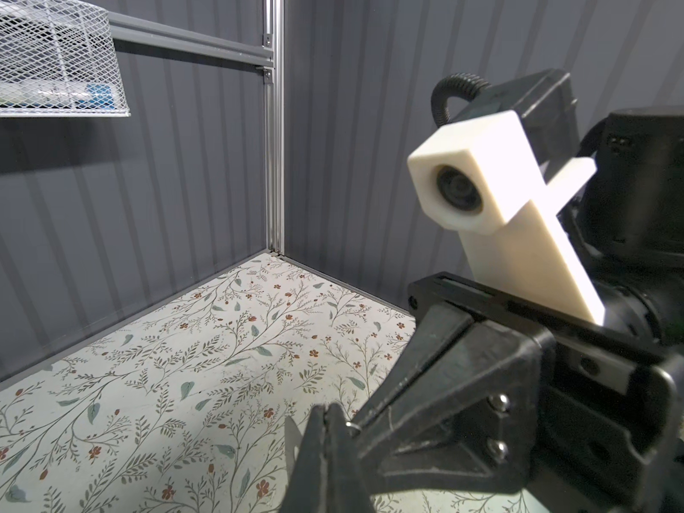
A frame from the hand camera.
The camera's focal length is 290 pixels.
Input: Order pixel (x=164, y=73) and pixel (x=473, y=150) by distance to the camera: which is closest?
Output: That's pixel (x=473, y=150).
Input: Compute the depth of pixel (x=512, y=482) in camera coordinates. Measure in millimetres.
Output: About 120 millimeters from the camera.
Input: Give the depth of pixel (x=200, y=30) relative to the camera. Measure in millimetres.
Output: 522 millimeters, roughly.
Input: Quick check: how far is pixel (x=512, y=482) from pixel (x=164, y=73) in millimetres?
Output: Around 661 millimeters, point to point.
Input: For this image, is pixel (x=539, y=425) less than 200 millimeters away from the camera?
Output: yes
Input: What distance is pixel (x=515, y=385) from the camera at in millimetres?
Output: Somewhere near 108 millimeters.
